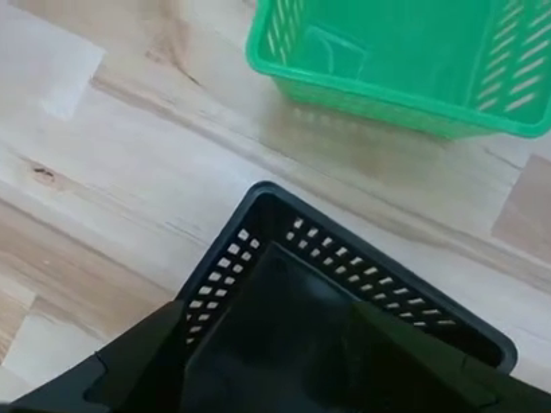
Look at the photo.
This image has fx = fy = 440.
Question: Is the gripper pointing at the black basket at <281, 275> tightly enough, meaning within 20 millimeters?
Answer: No

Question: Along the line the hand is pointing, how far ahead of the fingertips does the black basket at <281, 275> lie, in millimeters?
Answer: 100 millimeters

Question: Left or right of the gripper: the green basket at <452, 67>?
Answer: Right

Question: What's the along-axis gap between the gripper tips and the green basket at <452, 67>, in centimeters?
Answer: 13.3 centimeters

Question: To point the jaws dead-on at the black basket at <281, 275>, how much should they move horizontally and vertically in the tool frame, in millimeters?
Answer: Right by 17 millimeters and down by 33 millimeters

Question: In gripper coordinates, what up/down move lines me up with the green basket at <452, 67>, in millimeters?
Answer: Up by 62 millimeters

